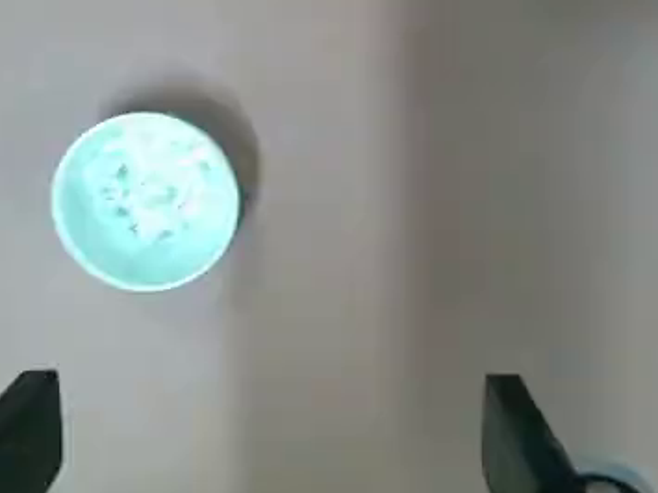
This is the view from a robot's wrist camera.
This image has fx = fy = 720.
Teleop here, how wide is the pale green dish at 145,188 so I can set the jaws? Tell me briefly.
My estimate is 141 millimetres.
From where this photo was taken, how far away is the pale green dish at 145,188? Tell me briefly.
The depth is 571 millimetres.
